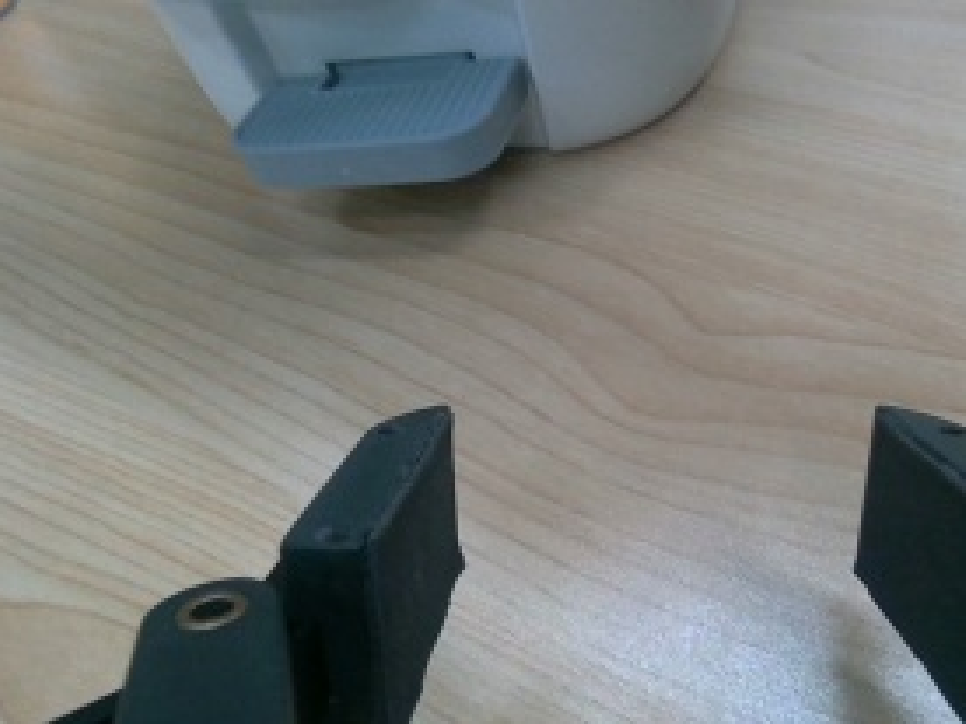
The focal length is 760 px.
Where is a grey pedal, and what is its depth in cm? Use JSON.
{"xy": [397, 120], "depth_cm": 17.4}
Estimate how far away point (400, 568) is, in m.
0.074
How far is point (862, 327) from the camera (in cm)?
15.9
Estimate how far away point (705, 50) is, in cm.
20.9
